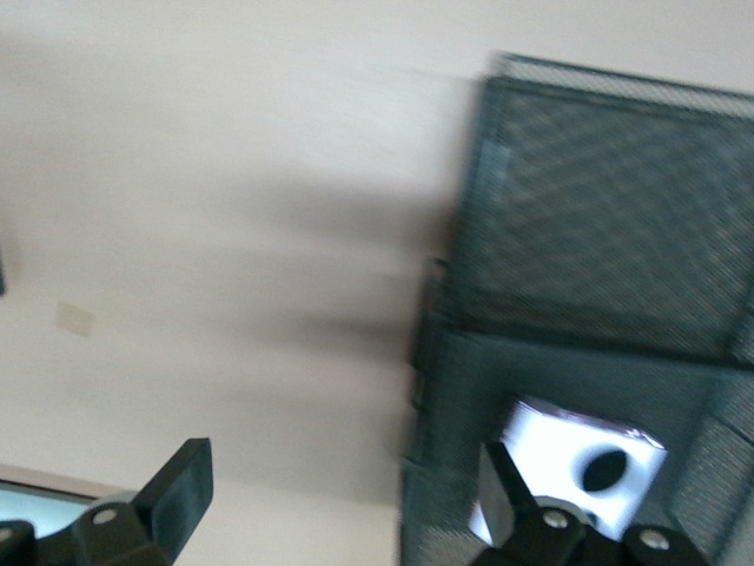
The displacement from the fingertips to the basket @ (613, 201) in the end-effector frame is 0.185 m to the right, 0.101 m up and 0.183 m forward.
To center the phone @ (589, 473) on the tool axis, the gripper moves 0.120 m to the right and 0.046 m down.
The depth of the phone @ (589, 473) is 0.235 m.
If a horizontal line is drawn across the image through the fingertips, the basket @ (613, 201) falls above it.
